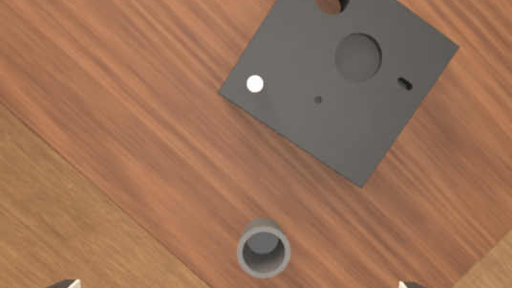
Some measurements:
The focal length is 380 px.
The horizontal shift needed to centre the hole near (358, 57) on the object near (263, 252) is 0.13 m.
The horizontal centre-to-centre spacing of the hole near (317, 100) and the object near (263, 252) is 0.10 m.
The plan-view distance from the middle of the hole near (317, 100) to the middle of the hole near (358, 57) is 0.03 m.
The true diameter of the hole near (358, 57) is 0.03 m.
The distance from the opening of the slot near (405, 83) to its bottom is 0.01 m.
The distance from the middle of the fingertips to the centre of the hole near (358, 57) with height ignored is 0.12 m.
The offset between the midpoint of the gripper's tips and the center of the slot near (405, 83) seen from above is 0.12 m.
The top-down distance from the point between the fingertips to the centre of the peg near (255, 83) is 0.08 m.
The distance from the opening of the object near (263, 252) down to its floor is 0.03 m.
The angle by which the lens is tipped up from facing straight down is 4 deg.
